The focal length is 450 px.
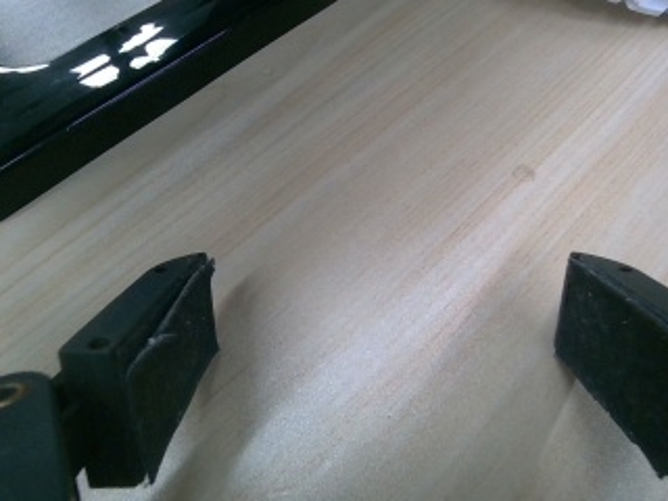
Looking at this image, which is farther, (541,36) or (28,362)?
(541,36)

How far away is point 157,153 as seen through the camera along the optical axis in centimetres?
13.1

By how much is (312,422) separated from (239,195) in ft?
0.20

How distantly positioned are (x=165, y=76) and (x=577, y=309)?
12.3 cm

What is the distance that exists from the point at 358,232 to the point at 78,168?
0.264 feet

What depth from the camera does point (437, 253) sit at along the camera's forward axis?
0.11m

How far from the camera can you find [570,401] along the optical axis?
3.76 inches

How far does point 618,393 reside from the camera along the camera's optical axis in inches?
2.91

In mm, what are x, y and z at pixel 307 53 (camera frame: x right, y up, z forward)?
(-9, 66, 151)

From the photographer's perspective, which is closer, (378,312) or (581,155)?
(378,312)

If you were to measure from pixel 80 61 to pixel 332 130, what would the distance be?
0.07 metres

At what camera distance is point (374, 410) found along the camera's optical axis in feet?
0.32

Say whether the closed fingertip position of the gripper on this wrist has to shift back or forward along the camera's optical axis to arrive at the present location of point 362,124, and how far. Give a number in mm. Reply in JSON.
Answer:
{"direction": "forward", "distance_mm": 22}

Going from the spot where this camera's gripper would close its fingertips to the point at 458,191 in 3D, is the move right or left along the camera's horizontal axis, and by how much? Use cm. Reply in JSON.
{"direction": "right", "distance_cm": 2.2}

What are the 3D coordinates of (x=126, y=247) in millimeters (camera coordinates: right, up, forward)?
(-53, 1, 116)

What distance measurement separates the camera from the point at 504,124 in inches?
5.31

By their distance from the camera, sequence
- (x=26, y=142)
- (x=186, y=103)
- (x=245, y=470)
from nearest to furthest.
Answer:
(x=245, y=470)
(x=26, y=142)
(x=186, y=103)

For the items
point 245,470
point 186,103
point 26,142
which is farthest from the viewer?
point 186,103

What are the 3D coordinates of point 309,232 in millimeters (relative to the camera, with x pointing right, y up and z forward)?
(-6, 5, 118)

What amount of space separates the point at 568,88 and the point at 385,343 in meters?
0.10

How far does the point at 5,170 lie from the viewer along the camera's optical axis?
114 millimetres

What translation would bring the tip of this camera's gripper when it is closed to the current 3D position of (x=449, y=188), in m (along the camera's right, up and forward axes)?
(0.020, 0.024, 0.010)

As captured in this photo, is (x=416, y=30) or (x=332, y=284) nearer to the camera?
(x=332, y=284)

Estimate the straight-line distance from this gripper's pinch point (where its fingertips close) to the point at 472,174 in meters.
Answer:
0.04

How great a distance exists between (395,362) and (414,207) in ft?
0.14

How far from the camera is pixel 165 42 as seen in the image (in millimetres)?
135

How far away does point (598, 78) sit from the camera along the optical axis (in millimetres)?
144
